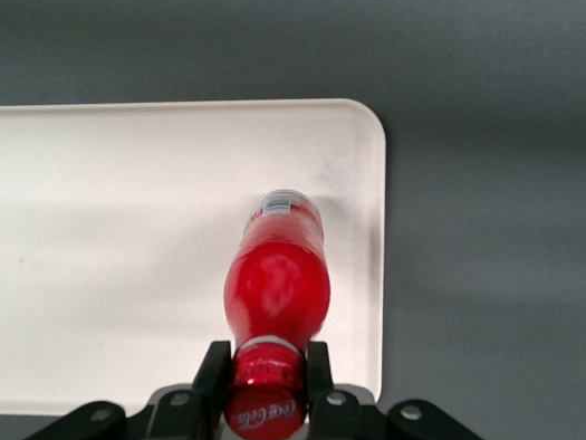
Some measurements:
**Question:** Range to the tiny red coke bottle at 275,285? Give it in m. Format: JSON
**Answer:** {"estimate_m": 0.178}

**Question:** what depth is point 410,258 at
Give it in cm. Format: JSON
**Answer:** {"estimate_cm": 35.3}

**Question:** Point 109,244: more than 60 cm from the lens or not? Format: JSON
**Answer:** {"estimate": false}

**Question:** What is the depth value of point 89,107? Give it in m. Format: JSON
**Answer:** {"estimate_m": 0.344}

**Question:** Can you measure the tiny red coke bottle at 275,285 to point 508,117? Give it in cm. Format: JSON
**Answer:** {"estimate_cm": 25.7}

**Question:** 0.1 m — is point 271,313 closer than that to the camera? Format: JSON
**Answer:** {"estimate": false}

